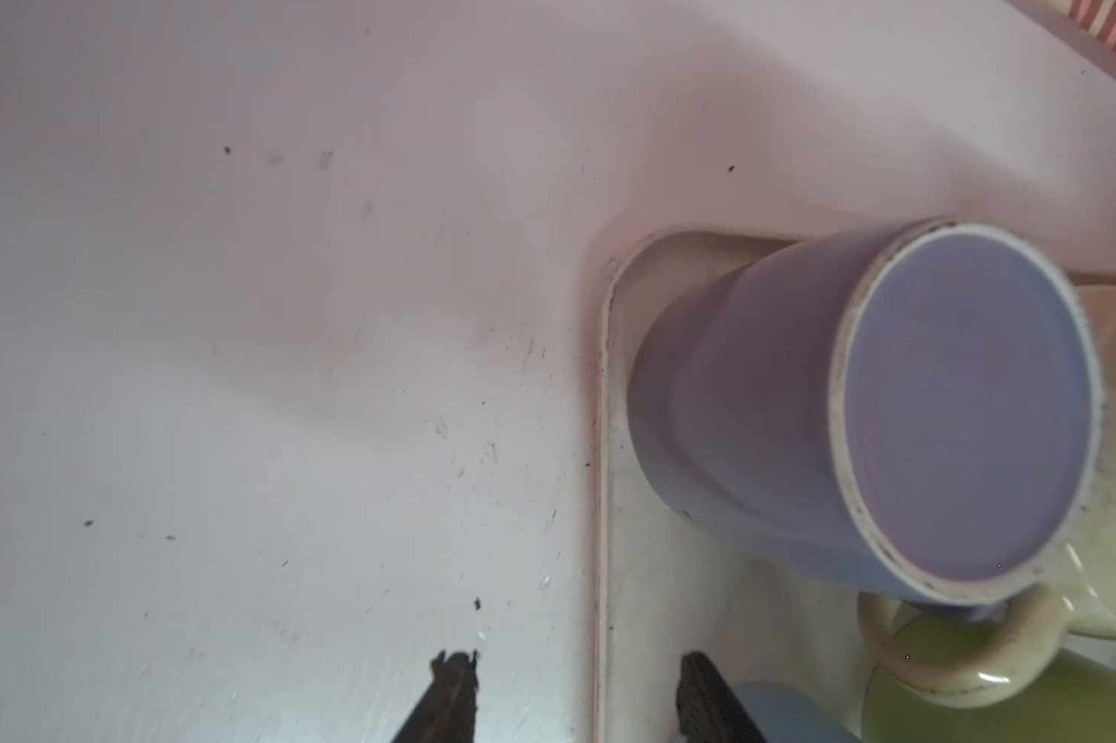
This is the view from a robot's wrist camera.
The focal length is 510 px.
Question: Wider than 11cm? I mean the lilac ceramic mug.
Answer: No.

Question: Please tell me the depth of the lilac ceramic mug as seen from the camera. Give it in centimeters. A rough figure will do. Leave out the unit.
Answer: 10

